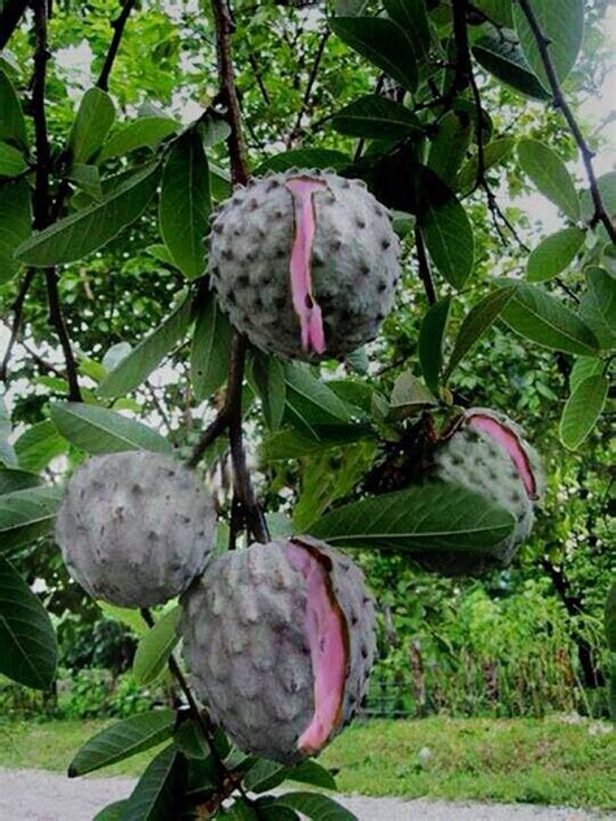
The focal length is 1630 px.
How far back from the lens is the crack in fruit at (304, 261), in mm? 848 mm.
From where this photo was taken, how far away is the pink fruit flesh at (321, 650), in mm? 814 mm.
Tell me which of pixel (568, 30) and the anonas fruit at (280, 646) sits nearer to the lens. The anonas fruit at (280, 646).
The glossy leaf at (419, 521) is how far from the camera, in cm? 88.9 cm.
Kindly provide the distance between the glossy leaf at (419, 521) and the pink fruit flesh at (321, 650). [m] 0.110 m.
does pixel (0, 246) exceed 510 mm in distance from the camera Yep.
